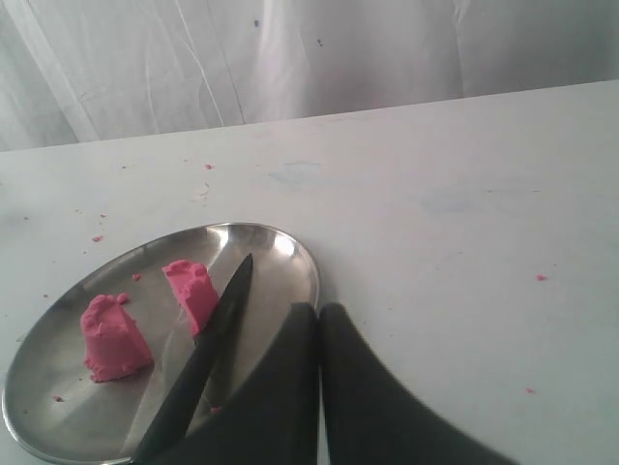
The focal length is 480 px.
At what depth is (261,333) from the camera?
36.6 centimetres

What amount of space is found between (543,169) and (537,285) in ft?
0.60

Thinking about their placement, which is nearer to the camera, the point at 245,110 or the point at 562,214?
the point at 562,214

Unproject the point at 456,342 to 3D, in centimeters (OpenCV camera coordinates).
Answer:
(10.1, 9.0, 32.6)

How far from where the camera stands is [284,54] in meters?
0.76

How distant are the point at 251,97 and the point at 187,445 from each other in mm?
796

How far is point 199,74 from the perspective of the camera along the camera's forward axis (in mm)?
820

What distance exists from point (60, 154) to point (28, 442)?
0.64 metres

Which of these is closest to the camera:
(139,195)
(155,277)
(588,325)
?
(588,325)

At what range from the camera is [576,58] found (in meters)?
0.67

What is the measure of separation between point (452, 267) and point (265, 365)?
33.1cm

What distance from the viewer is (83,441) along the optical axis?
0.31m

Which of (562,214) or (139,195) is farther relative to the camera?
(139,195)

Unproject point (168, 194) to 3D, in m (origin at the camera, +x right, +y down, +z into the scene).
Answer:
(-0.181, -0.022, 0.621)

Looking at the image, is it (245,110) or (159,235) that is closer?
(159,235)

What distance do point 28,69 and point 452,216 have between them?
2.720ft

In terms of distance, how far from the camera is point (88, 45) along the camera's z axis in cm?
83.7

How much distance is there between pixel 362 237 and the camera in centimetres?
45.1

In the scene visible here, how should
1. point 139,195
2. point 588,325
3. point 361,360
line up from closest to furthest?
point 361,360, point 588,325, point 139,195

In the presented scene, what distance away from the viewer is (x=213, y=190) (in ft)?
1.98

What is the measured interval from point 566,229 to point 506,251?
0.06m

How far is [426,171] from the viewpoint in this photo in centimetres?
53.5

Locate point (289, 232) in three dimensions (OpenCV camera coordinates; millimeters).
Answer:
(-19, 21, 483)
